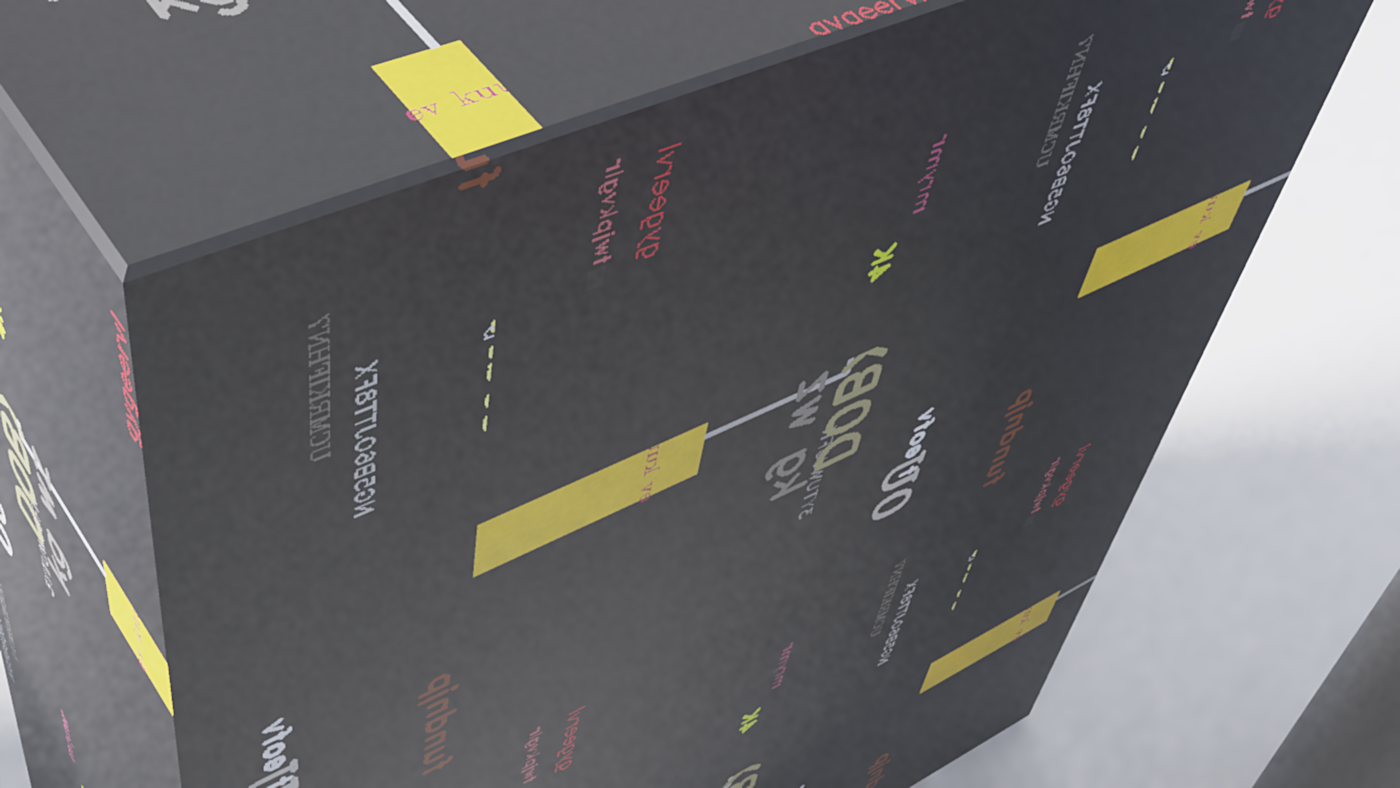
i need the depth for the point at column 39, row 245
I'd say 6.0 inches.

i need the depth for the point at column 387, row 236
I'd say 5.9 inches.

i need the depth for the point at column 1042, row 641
I'd say 12.7 inches.

